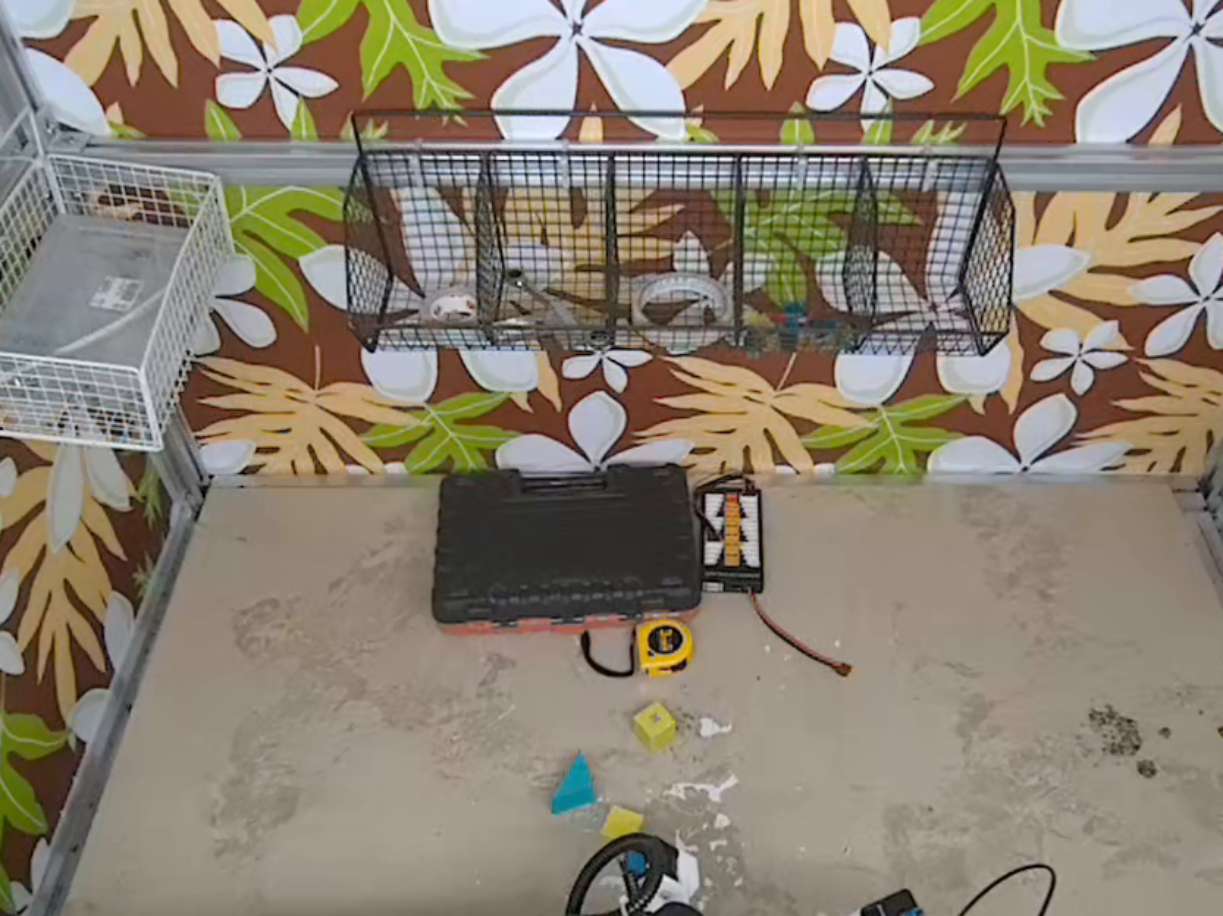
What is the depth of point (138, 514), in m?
1.183
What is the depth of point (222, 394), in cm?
116.9
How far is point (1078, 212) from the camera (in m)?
1.007
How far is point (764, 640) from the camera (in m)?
1.086
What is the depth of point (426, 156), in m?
0.926
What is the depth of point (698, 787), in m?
0.990
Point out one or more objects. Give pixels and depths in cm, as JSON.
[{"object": "olive small cube block", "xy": [657, 725], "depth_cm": 99.5}, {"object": "black wire basket", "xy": [617, 229], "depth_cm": 98.3}, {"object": "black battery holder box", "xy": [731, 520], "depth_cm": 117.8}, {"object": "white wire basket", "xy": [69, 301], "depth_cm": 87.0}, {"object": "teal triangle block", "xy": [577, 789], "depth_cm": 98.1}, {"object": "black tool case", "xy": [568, 545], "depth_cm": 113.7}]
